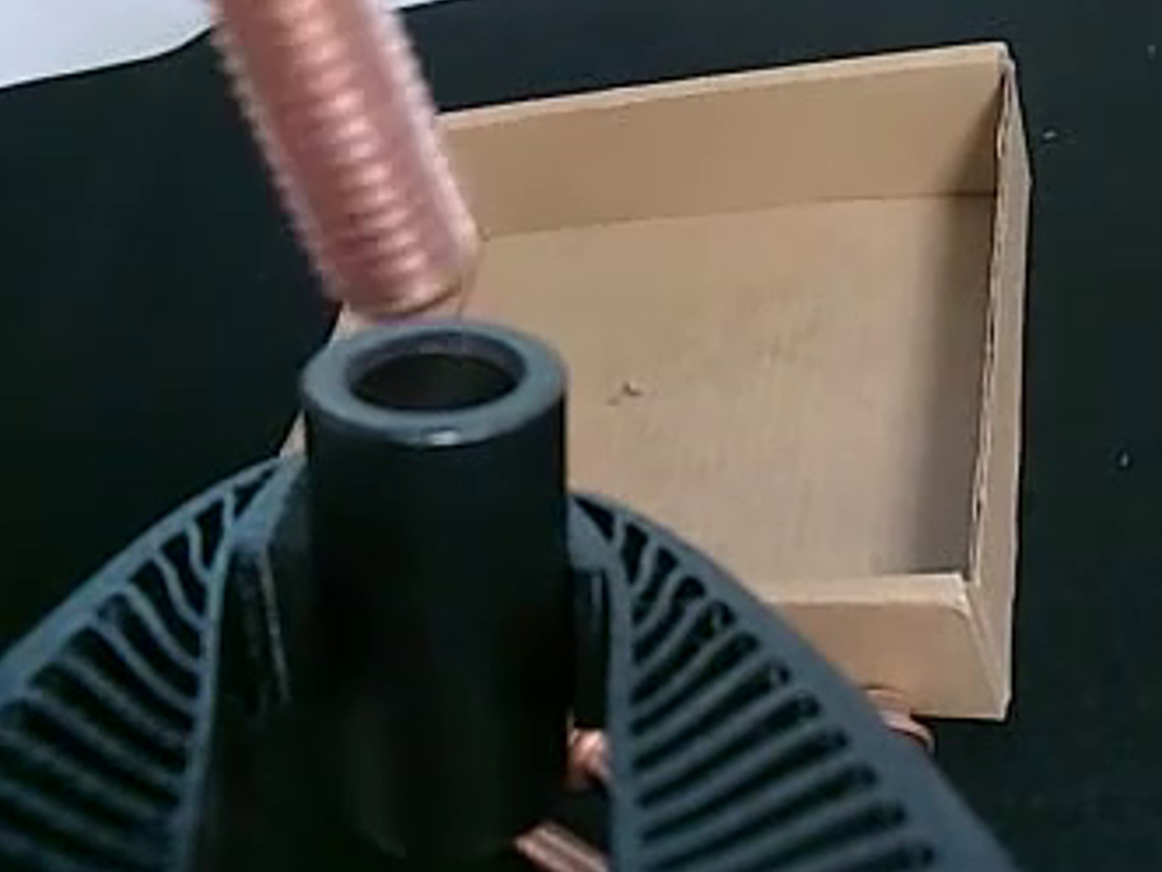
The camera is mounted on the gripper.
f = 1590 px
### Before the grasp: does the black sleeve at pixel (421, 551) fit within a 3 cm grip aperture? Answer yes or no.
yes

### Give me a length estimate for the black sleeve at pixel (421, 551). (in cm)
4.2 cm

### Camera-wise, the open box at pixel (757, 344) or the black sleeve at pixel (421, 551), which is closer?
the black sleeve

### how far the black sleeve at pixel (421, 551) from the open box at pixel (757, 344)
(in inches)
10.9 in

